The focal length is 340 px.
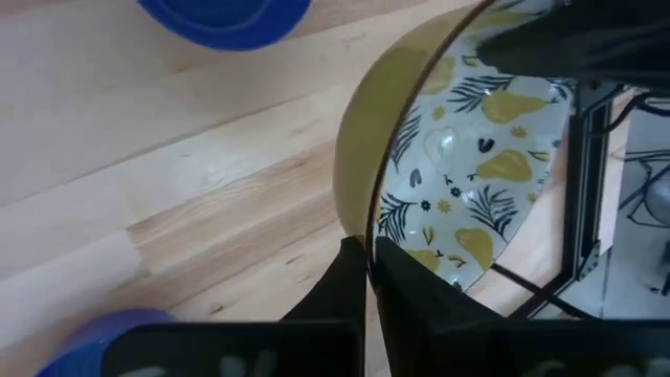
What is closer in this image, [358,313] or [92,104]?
[358,313]

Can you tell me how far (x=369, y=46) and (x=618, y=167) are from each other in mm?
546

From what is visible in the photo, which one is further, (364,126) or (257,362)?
(364,126)

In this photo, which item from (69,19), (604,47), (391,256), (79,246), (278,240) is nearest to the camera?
(391,256)

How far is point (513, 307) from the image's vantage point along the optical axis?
541 millimetres

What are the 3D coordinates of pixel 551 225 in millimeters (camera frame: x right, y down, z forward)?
(344, 56, 541)

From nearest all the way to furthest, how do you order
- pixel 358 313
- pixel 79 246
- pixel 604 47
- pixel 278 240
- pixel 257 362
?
pixel 257 362 → pixel 358 313 → pixel 604 47 → pixel 79 246 → pixel 278 240

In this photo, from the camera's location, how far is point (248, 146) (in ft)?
0.858

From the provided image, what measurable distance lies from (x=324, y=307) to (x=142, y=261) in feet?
0.742

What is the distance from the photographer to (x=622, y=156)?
57.6 centimetres

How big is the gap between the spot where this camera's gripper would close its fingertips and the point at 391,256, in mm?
19

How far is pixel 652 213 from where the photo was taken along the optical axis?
7.944 ft

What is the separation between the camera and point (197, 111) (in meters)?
0.237

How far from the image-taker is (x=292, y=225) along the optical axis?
0.298 meters

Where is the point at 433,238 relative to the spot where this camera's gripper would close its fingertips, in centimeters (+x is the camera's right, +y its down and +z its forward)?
(3.7, 0.5, 5.7)

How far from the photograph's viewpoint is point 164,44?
21.7 centimetres

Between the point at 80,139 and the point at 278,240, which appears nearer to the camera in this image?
the point at 80,139

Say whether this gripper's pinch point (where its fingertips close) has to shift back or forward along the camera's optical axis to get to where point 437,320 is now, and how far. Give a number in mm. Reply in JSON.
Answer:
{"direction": "back", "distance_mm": 51}

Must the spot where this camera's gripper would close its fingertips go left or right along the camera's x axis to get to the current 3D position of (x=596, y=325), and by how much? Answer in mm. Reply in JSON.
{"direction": "right", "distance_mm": 17}

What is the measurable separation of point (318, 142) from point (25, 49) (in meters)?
0.192

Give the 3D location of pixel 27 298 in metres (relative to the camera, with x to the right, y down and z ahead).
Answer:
(-0.193, 0.068, 0.212)

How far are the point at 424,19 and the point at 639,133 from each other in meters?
2.974

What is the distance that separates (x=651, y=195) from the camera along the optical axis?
2.348 metres

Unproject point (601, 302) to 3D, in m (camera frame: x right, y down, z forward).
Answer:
(2.223, 0.932, 2.820)

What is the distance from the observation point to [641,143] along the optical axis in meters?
2.418

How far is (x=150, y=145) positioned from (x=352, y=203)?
0.177m

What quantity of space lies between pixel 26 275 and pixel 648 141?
10.756 ft
